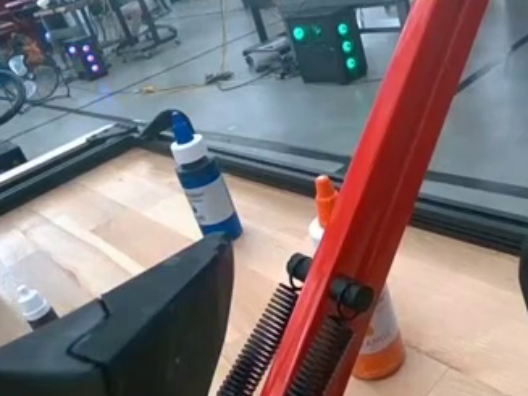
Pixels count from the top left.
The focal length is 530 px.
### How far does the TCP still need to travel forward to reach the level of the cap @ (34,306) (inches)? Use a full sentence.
The forward distance from the fingertips along the gripper's axis to the cap @ (34,306) is 9.1in.

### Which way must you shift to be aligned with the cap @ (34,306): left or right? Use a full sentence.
Relative to the end effector, the cap @ (34,306) falls on the left.

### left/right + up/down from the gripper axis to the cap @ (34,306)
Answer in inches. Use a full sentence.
To center the cap @ (34,306) on the tool axis, the gripper moves 9.1in left and 6.6in down.

